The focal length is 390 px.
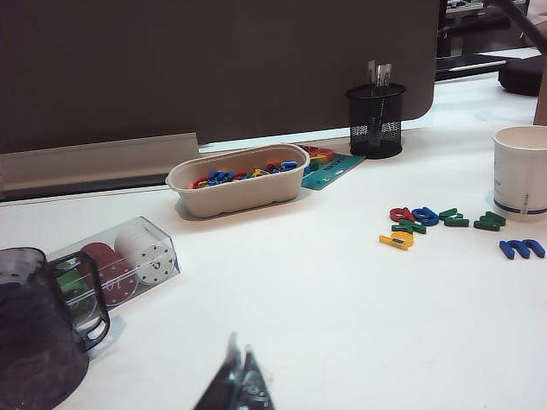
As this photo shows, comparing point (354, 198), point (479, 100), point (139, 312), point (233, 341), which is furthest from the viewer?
point (479, 100)

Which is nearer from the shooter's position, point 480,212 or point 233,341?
point 233,341

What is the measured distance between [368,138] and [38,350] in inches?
20.27

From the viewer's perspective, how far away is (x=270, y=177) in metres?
0.488

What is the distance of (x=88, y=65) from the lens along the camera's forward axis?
2.194ft

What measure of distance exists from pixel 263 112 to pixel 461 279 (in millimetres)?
465

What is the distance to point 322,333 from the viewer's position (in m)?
0.312

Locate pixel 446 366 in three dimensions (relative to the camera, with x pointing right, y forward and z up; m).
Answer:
(0.120, 0.272, -0.112)

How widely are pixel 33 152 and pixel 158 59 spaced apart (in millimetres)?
284

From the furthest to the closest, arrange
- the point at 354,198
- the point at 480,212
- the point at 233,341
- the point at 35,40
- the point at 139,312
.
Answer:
the point at 35,40 → the point at 354,198 → the point at 480,212 → the point at 139,312 → the point at 233,341

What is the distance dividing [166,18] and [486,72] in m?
0.864

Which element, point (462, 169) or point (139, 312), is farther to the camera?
point (462, 169)

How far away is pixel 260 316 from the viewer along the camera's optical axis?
0.338 meters

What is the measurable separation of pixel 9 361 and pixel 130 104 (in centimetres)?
53.4

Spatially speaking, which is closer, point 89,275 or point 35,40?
point 89,275

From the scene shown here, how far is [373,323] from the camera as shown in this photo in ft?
1.037

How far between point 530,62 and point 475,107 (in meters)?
0.210

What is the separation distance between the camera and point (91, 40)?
25.56 inches

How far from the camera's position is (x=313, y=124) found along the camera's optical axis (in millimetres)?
717

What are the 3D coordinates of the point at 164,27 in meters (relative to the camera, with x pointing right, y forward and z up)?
(-0.175, 0.639, 0.287)

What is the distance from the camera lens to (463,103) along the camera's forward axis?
0.835 meters

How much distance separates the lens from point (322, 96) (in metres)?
0.691

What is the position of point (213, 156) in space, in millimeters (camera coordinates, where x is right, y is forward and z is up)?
(-87, 572, 70)
